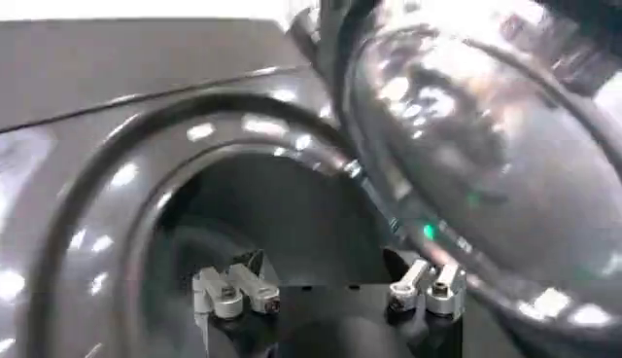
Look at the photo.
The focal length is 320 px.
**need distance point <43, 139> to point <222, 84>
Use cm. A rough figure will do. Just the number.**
27

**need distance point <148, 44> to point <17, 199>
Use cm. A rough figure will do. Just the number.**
29

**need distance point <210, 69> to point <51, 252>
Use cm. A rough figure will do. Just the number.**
35

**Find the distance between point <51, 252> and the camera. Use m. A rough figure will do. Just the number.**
0.30

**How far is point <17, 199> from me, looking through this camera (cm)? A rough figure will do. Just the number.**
30

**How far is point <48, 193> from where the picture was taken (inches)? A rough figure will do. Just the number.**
12

